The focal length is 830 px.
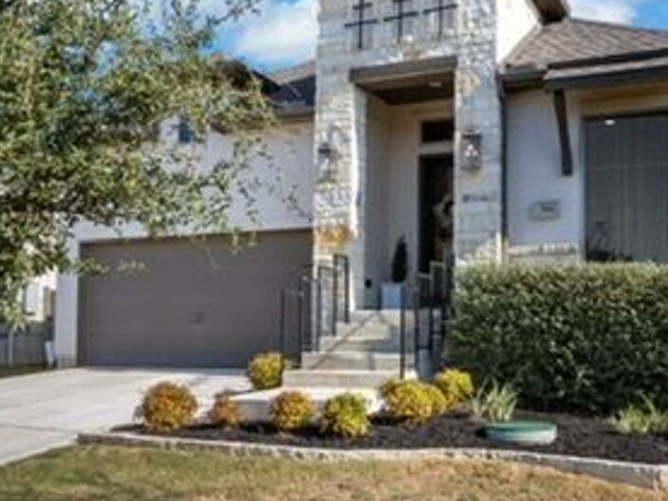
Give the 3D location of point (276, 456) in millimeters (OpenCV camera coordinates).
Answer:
(-494, 1843, 7383)

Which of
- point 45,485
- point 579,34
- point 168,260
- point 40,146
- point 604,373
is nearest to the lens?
point 40,146

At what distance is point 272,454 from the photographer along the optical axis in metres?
7.43

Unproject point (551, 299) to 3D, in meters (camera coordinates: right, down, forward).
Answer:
(2.46, 0.55, 9.12)

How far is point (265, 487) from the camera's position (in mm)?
6470

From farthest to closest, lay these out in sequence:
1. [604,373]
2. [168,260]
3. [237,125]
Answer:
[168,260]
[604,373]
[237,125]

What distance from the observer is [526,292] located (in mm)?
9288

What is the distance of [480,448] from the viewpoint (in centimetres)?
701

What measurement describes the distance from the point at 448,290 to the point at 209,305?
499cm

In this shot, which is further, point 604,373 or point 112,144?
point 604,373

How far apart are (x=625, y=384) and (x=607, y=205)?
3903mm

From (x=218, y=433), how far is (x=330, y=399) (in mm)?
1156

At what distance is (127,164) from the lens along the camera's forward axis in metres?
3.77

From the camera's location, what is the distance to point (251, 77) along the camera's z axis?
4.56 metres

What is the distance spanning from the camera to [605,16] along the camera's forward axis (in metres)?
14.4

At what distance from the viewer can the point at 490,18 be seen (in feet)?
40.7

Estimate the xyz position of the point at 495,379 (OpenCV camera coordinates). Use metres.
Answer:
(1.88, 1.50, 9.37)

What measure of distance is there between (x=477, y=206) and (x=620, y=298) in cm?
380

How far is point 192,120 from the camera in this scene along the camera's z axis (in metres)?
4.09

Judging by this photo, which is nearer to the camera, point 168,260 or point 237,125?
point 237,125

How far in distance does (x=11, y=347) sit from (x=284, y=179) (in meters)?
8.35

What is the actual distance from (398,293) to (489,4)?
460cm
